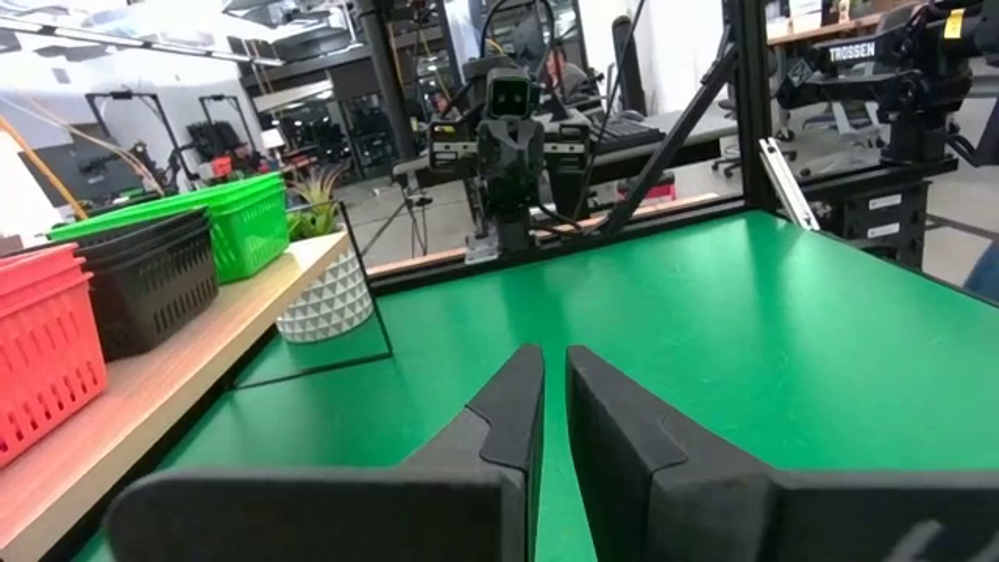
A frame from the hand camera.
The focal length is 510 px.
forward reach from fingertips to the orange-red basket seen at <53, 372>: 9.7cm
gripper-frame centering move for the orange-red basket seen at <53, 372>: 20.9cm left, 5.6cm down
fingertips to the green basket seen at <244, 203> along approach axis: 30.1cm
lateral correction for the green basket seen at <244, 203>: Left
